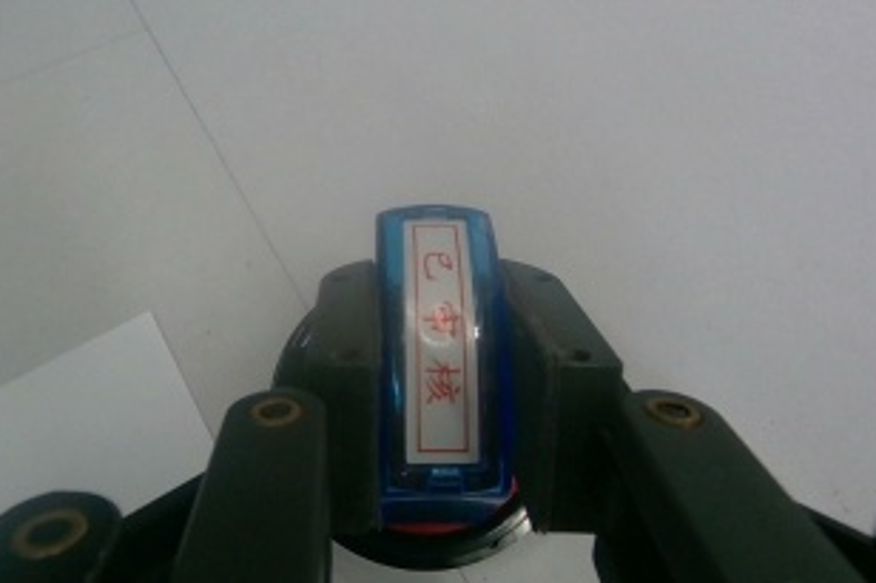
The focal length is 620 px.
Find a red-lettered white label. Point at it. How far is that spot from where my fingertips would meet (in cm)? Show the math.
Where the fingertips would meet: pixel (428, 316), depth ≈ 11.2 cm
Red-lettered white label: pixel (442, 342), depth ≈ 8.3 cm
Forward = object depth − fingertip depth = 8.3 − 11.2 = -2.9 cm
Right of the fingertips ≈ -0.1 cm
Down from the fingertips ≈ 0.2 cm
Straight-line distance = √(forward² + right² + down²) = √((-2.9)² + (-0.1)² + 0.2²) = 2.9 cm
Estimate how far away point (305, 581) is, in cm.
4.8
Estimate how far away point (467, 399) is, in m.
0.082
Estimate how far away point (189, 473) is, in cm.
14.5
